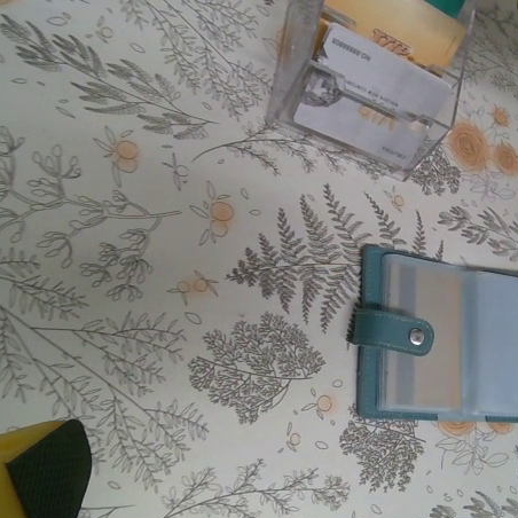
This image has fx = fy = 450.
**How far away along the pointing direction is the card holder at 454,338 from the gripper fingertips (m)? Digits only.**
0.172

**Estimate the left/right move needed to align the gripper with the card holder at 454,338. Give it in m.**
0.100 right

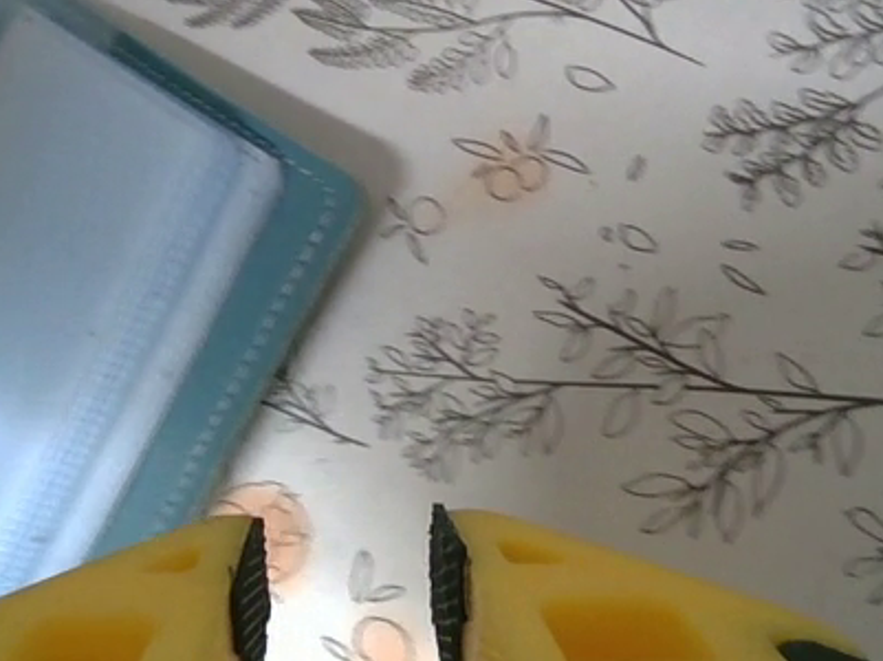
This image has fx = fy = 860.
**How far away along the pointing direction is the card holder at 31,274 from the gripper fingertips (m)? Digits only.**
0.059

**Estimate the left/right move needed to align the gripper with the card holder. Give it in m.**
0.053 left

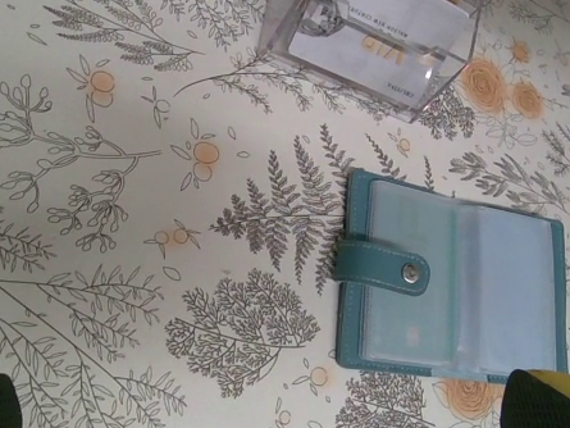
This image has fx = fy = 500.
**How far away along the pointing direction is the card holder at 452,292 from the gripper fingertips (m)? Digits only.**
0.158

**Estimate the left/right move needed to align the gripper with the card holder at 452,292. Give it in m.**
0.109 right

